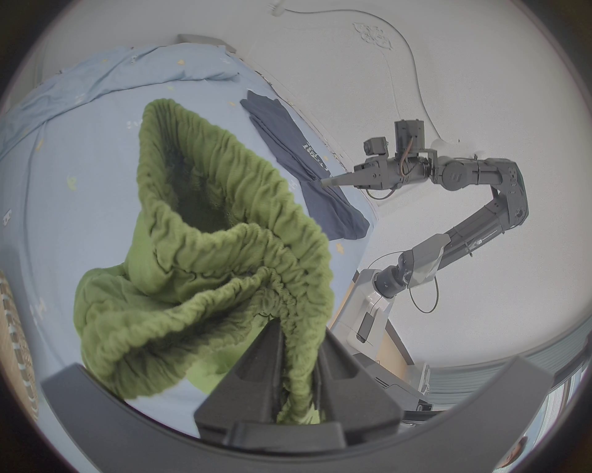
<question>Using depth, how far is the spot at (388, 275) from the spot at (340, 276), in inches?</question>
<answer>About 5.5 inches</answer>
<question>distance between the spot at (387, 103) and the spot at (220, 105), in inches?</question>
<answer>About 26.4 inches</answer>
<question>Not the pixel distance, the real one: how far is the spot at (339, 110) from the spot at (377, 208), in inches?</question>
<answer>About 20.8 inches</answer>
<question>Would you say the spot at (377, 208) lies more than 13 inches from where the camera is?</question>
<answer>Yep</answer>
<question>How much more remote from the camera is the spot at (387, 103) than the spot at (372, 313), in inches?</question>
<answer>About 4.1 inches</answer>
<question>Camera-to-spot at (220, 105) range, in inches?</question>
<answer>About 16.2 inches</answer>
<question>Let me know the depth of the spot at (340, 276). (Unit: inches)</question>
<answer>About 17.1 inches</answer>
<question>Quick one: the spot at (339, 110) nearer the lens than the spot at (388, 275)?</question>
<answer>Nope</answer>
